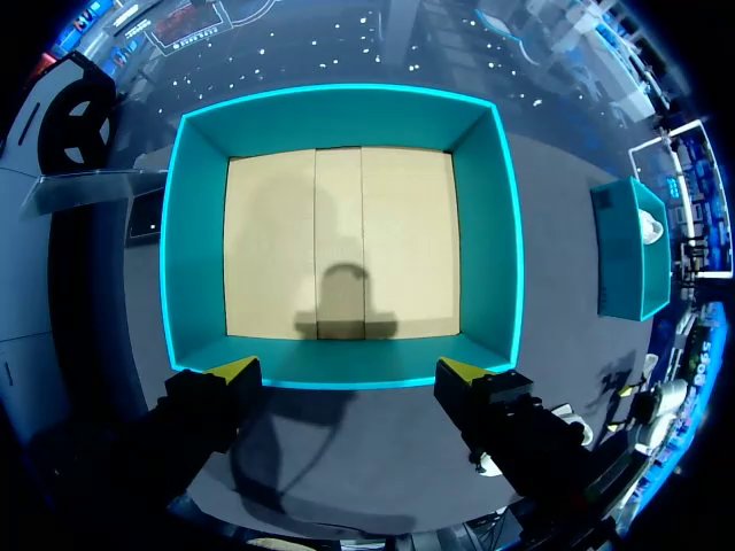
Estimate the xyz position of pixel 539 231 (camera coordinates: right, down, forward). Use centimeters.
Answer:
(32.6, -7.8, 34.7)

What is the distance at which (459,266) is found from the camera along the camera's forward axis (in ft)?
1.114

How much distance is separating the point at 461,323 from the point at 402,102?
0.307 m

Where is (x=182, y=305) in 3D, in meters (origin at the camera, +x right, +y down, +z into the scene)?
(-0.201, 0.036, 0.222)

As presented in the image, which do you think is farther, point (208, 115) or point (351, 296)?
point (351, 296)

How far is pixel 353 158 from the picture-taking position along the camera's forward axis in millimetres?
328

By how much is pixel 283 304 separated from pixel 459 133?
13.65 inches

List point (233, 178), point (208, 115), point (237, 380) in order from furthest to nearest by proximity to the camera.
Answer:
point (233, 178), point (208, 115), point (237, 380)

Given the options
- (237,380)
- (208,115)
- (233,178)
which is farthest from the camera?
(233,178)

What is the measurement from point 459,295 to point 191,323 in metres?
0.367

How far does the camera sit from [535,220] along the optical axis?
346 millimetres

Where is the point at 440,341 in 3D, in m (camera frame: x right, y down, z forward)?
(0.111, 0.091, 0.312)

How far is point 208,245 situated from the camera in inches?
11.19

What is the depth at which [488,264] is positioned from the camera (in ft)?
0.859

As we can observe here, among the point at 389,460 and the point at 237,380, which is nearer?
the point at 237,380

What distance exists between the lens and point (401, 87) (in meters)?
0.199

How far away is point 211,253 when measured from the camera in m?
0.295

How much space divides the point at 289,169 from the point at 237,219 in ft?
0.356

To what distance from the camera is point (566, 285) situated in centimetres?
35.2

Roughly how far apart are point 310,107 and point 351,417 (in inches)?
17.11

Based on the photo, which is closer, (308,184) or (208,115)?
(208,115)

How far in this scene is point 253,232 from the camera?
1.069ft

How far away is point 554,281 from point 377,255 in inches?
13.60
